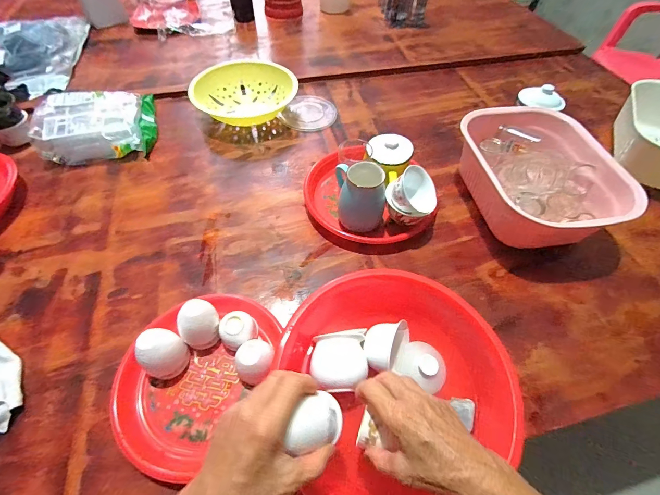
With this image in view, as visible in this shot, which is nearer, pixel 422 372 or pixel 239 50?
pixel 422 372

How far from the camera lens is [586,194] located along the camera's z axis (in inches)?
23.09

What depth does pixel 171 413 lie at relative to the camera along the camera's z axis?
16.37 inches

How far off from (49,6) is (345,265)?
4.535ft

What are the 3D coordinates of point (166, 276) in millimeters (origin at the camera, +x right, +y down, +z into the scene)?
(-275, 49, 534)

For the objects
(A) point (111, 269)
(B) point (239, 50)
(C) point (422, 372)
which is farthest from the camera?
(B) point (239, 50)

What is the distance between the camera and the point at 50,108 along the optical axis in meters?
0.67

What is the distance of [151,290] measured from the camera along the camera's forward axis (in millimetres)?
520

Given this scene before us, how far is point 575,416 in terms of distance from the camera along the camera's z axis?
1.388 feet

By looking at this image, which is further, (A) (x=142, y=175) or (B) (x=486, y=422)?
(A) (x=142, y=175)

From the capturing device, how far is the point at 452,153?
0.72 meters

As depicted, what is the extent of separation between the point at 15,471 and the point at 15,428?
0.173 ft

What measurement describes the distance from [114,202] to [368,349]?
22.18 inches

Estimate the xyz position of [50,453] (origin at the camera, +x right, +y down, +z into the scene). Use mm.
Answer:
(-343, 253, 389)

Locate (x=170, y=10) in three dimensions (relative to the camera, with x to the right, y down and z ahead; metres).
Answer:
(-0.526, -0.780, 1.040)

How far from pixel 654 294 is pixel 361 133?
61.0 centimetres

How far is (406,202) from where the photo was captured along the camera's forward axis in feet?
1.72

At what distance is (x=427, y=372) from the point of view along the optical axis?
0.42 meters

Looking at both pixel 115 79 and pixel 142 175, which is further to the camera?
pixel 115 79

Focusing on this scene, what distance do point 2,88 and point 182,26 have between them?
1.634 feet

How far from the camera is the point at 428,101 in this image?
83.0 cm

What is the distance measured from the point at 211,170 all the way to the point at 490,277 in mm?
588

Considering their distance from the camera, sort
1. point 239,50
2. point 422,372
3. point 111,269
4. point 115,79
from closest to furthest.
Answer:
point 422,372 < point 111,269 < point 115,79 < point 239,50
